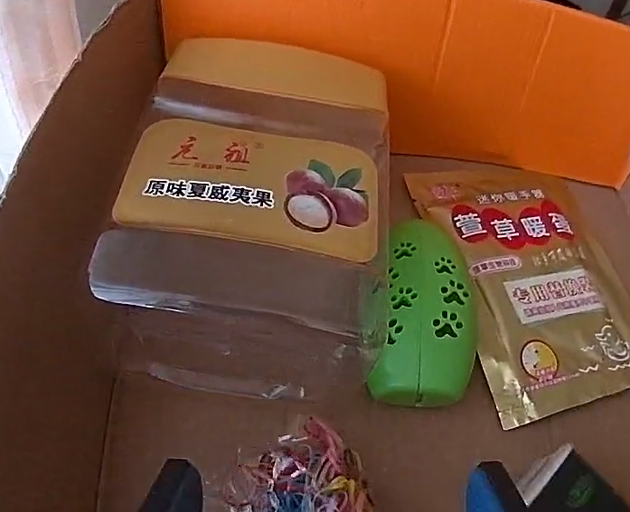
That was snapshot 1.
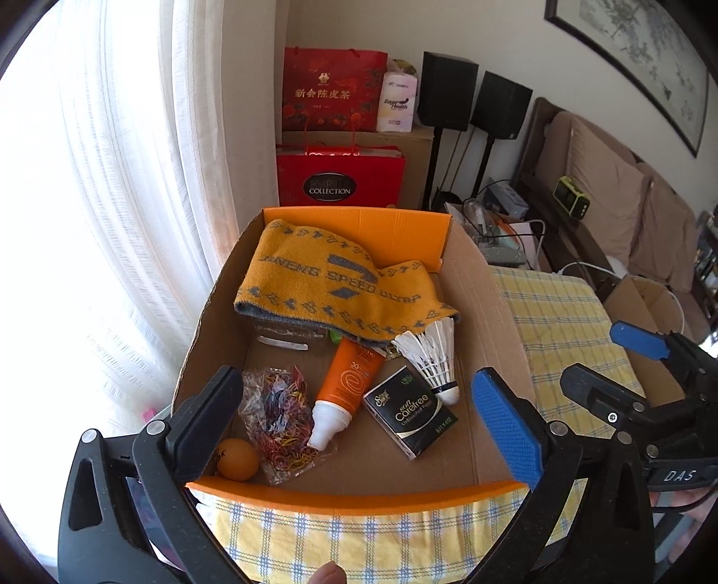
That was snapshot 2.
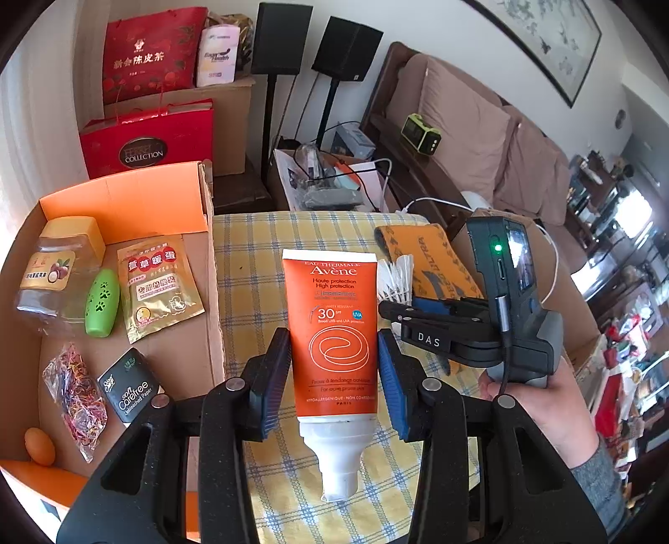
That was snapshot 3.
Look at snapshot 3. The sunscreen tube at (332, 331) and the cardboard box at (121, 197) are 27 centimetres apart.
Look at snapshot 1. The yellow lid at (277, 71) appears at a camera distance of 20 centimetres.
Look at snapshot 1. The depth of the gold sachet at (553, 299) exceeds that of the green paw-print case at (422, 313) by 3 centimetres.
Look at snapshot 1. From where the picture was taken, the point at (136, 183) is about 16 centimetres away.
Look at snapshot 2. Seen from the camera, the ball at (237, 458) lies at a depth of 17 centimetres.
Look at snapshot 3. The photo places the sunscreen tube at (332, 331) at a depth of 11 centimetres.
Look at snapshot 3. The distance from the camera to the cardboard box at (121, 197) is 20 centimetres.
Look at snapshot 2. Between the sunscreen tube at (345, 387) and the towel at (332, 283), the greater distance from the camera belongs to the towel.
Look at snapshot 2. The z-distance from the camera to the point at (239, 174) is 37 centimetres.
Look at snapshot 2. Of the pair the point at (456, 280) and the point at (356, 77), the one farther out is the point at (356, 77).
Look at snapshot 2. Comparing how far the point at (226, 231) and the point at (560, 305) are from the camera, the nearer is the point at (226, 231).
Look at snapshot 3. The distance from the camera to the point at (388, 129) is 80 centimetres.
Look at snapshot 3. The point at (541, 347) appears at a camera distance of 12 centimetres.
